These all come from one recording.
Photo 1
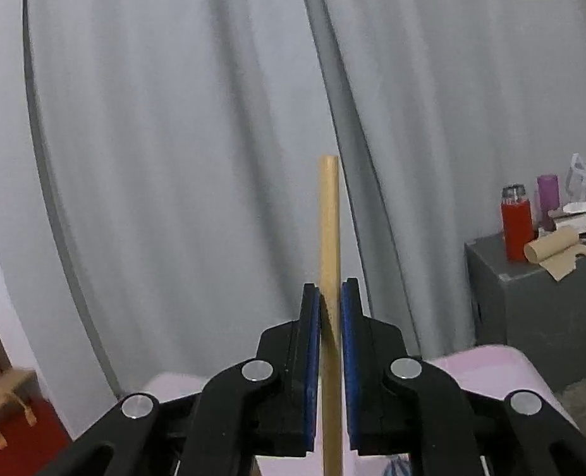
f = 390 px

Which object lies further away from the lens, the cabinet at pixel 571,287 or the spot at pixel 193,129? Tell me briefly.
My answer is the spot at pixel 193,129.
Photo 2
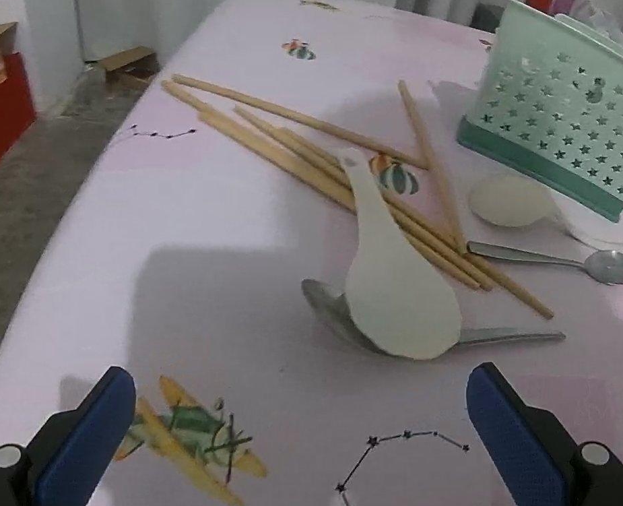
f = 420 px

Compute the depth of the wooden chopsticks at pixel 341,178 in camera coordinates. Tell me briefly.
The camera is 289 mm from the wooden chopsticks at pixel 341,178.
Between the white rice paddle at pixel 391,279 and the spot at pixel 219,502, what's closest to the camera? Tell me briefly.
The spot at pixel 219,502 is nearer the lens.
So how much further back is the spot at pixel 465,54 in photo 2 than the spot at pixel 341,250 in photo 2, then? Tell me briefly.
Close to 265 mm.
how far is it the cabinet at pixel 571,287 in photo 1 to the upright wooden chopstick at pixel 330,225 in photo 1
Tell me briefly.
Looks like 916 mm.
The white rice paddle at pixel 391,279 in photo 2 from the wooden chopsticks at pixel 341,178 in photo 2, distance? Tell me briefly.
Somewhere around 91 mm.
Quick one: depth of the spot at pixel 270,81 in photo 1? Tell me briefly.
Around 937 mm.
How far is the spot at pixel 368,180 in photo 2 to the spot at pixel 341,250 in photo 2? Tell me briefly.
55 mm
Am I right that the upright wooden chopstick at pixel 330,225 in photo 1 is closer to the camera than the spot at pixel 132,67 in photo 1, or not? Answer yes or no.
Yes.
